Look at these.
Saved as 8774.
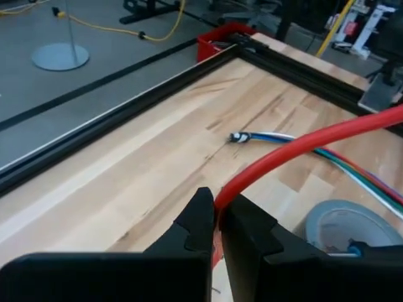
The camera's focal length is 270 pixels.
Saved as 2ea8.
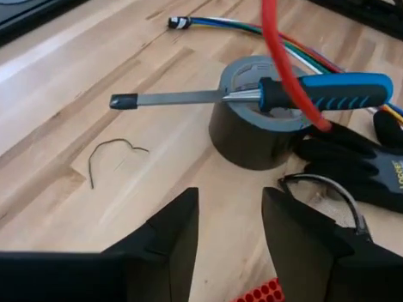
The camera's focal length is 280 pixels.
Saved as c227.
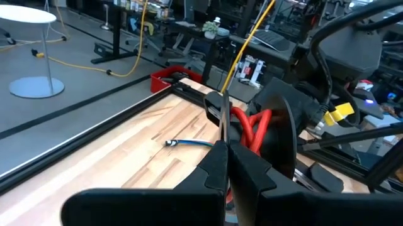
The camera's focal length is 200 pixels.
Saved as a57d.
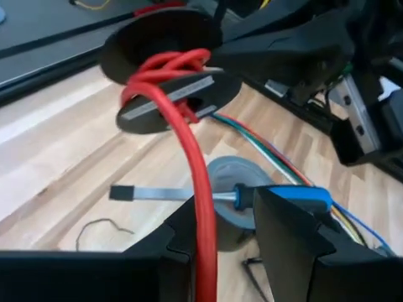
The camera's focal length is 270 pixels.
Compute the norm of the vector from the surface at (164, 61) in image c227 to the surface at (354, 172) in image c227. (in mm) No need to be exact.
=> Around 3187mm.
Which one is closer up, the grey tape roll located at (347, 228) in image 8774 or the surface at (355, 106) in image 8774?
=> The grey tape roll located at (347, 228) in image 8774 is nearer.
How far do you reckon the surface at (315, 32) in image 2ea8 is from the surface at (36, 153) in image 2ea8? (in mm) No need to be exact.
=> roughly 478mm
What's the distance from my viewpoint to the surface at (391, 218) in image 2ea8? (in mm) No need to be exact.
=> Depth: 303mm.
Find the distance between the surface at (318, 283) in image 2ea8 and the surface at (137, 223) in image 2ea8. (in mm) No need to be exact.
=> Close to 222mm.
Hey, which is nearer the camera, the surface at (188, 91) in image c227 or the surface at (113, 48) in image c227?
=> The surface at (188, 91) in image c227 is nearer.
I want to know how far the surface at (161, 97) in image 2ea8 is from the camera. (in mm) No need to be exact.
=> It's roughly 258mm from the lens.
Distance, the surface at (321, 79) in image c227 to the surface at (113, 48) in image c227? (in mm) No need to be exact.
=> Looks like 3489mm.
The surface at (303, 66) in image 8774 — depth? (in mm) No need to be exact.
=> Depth: 643mm.
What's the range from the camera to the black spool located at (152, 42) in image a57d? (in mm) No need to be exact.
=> Somewhere near 138mm.
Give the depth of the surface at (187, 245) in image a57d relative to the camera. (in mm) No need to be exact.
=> 61mm from the camera.
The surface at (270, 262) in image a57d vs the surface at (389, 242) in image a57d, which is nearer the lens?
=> The surface at (270, 262) in image a57d, by the look of it.
